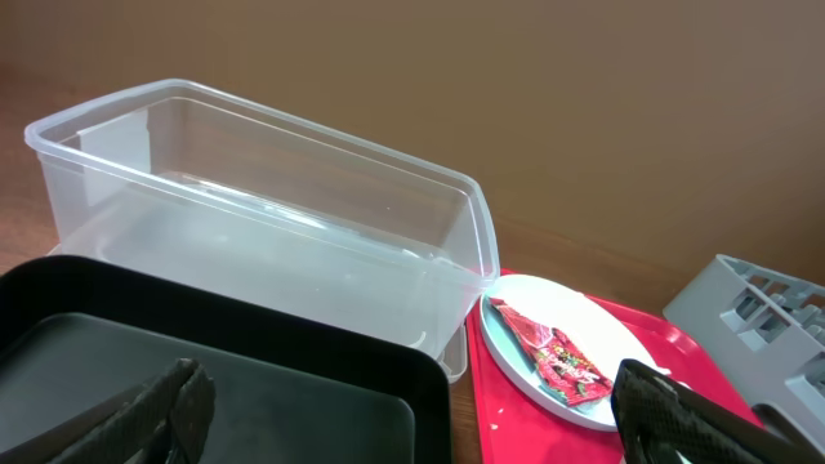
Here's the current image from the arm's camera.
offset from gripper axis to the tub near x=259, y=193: left by 6.4 inches, down by 3.3 inches
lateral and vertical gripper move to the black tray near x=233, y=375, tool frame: left by 4.6 inches, down by 5.1 inches
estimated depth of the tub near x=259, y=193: 17.3 inches
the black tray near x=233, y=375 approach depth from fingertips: 5.1 inches
